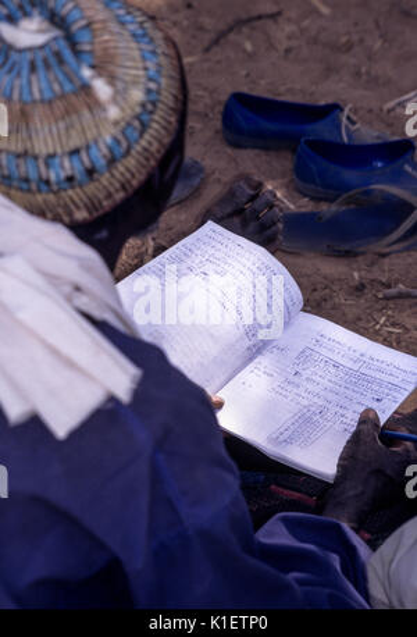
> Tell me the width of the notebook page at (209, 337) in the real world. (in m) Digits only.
0.171
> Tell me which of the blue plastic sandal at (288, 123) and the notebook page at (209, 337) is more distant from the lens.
blue plastic sandal
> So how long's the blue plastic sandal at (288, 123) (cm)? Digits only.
26.3
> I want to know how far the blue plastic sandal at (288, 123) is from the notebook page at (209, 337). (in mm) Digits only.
624
